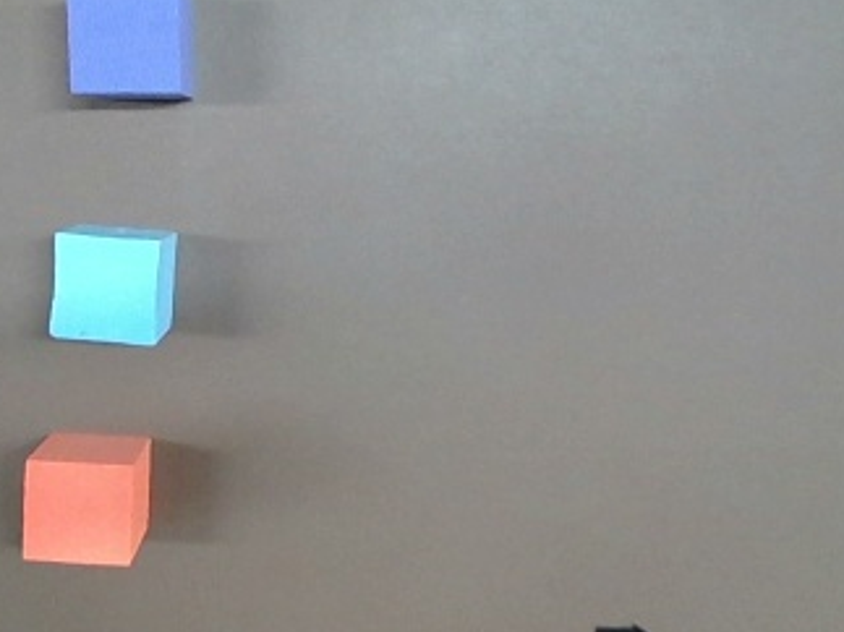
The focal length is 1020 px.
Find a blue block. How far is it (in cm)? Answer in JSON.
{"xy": [129, 27], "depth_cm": 54.1}
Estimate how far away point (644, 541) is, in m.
0.656
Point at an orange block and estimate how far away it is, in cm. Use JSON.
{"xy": [87, 479], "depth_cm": 57.7}
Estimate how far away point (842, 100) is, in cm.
62.0
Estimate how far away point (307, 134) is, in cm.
61.3
